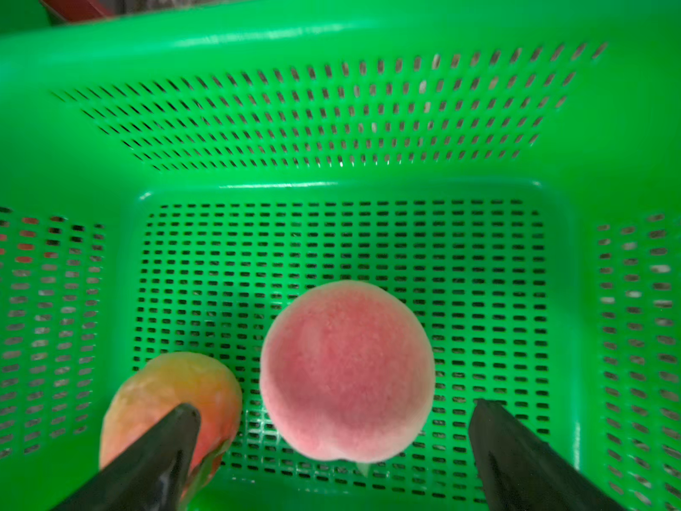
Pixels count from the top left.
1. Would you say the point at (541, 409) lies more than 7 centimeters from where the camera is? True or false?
True
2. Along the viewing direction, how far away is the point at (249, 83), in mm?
Approximately 130 millimeters
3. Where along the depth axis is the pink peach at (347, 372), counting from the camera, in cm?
Approximately 10.9 centimeters
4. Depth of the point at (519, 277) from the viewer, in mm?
Approximately 174 millimeters
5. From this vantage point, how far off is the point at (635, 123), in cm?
Approximately 12.3 centimeters
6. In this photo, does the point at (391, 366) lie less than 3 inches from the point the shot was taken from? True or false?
False
